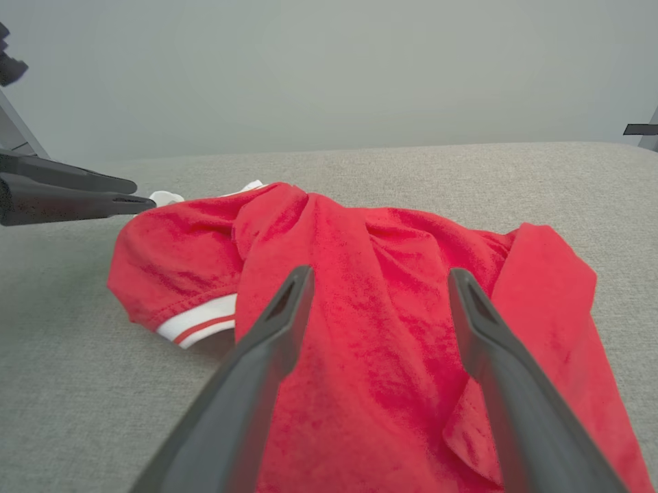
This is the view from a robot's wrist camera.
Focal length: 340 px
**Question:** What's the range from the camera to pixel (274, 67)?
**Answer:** 55 cm.

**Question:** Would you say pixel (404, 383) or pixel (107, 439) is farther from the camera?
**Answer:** Pixel (107, 439).

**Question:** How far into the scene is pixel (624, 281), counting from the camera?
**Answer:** 21 cm.

